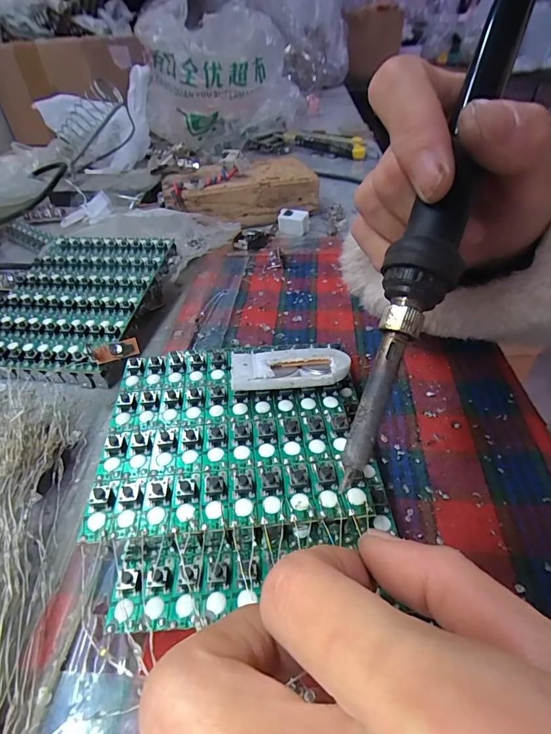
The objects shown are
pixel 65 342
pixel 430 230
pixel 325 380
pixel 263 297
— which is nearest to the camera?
pixel 430 230

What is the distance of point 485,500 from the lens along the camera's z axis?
0.162 meters

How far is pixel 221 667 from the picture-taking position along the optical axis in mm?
72

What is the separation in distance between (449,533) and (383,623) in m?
0.100

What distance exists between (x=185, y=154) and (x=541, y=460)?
58.6 cm

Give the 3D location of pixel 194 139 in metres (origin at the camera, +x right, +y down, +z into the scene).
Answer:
(-0.117, -0.326, 0.572)

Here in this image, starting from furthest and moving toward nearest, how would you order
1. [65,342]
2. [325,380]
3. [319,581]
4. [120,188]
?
1. [120,188]
2. [65,342]
3. [325,380]
4. [319,581]

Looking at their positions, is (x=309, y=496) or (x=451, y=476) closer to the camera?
(x=309, y=496)

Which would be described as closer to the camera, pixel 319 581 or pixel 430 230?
pixel 319 581

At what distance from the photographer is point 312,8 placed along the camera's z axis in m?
1.169

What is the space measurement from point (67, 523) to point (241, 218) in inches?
11.87

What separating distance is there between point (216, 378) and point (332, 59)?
1.349 metres

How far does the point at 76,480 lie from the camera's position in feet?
0.584

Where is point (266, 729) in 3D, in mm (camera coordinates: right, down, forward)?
(-1, 58, 64)

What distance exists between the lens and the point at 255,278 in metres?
0.307

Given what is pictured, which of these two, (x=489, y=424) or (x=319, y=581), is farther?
(x=489, y=424)

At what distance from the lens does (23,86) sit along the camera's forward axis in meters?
0.623

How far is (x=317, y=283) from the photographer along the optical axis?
299mm

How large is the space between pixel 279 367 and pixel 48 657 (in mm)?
125

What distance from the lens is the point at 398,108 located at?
0.124m

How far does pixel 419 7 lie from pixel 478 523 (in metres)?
2.126

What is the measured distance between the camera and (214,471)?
5.61 inches

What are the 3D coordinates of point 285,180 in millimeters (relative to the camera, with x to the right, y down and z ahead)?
(10, -177, 379)
